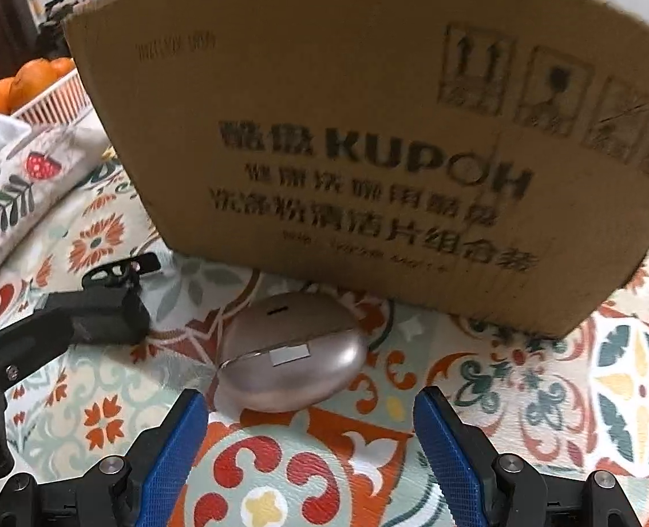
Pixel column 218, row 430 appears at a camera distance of 13.6 centimeters.
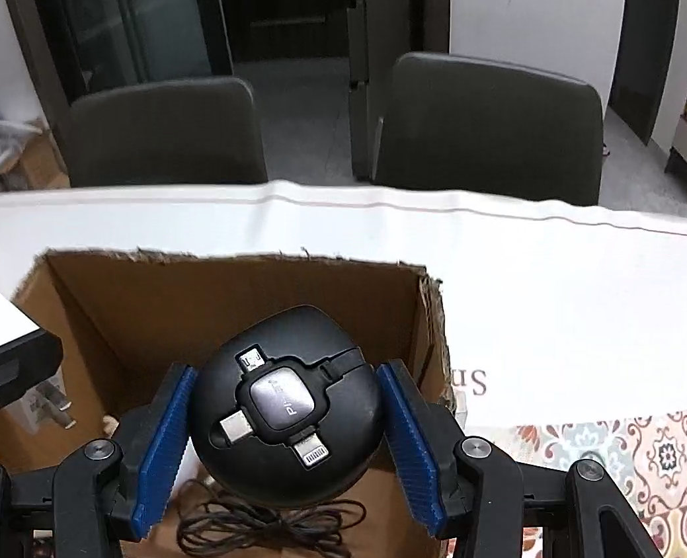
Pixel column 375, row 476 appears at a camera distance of 25.5 centimeters.
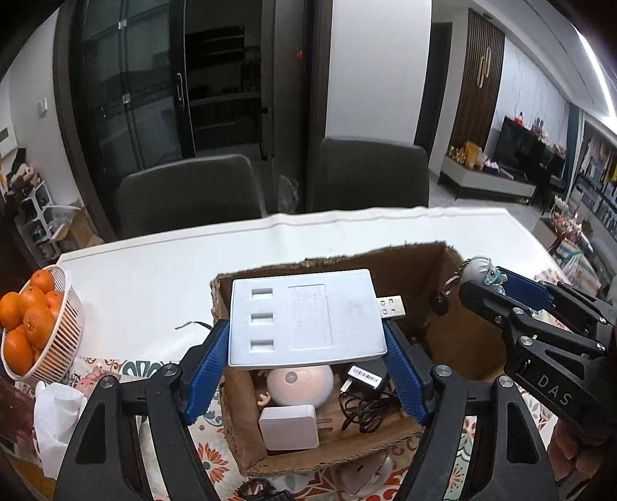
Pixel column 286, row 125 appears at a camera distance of 126.8 centimeters.
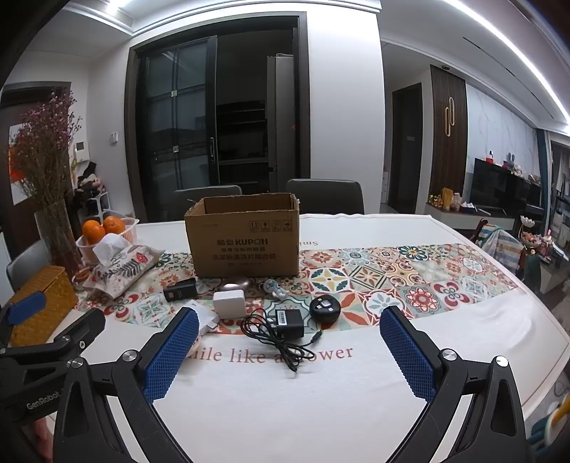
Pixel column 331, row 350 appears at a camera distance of 29.5 centimeters.
